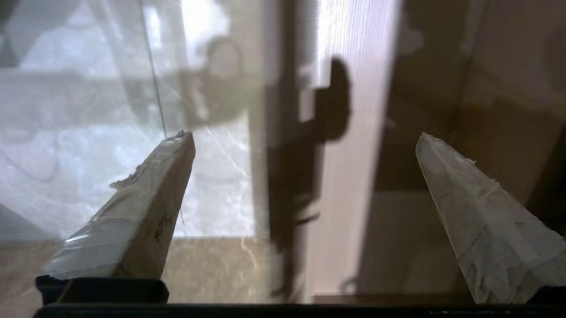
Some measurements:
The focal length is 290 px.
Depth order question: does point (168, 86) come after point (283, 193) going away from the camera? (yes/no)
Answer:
yes
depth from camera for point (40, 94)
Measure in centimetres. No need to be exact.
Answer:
Somewhere near 55 cm.
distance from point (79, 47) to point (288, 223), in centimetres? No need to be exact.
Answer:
~50 cm
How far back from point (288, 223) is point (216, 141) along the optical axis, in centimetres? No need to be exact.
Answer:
By about 23 cm.
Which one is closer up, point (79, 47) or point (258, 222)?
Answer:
Closer: point (79, 47)
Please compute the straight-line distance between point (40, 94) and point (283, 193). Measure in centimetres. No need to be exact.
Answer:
About 54 cm, straight-line.
